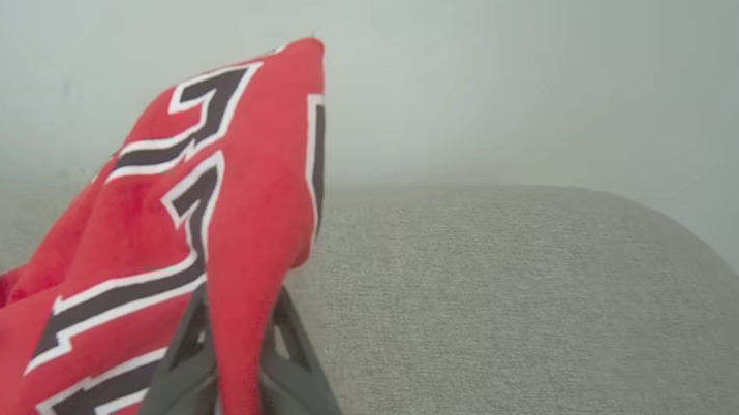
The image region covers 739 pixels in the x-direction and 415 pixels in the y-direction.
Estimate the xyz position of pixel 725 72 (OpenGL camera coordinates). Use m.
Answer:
(0.293, 0.112, -0.494)

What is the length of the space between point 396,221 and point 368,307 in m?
0.064

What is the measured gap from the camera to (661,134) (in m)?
0.534

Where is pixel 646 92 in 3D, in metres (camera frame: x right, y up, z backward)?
(0.233, 0.098, -0.496)

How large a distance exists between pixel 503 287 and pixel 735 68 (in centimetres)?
36.7

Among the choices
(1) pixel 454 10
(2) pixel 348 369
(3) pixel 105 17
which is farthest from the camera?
(1) pixel 454 10

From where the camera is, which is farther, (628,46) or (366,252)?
(628,46)

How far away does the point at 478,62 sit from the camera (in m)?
0.443

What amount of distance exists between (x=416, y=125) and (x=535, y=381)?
0.958ft

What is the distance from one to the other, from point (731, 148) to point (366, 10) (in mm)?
390

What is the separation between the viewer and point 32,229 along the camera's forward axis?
0.206 m

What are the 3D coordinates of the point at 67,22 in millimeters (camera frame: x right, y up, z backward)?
(-219, 139, -344)

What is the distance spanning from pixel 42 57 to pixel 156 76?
8.8 centimetres

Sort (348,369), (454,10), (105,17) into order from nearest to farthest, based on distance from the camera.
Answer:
(348,369), (105,17), (454,10)

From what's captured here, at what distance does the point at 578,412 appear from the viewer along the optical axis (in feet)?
0.713

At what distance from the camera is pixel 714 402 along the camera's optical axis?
9.65 inches

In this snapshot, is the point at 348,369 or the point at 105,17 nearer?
the point at 348,369

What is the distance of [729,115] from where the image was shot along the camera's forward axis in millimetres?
528

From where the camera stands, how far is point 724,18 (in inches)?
17.96

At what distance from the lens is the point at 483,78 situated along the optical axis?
0.455m

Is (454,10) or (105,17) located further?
(454,10)

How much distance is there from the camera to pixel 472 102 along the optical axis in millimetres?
469

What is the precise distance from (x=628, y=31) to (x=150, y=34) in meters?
0.370
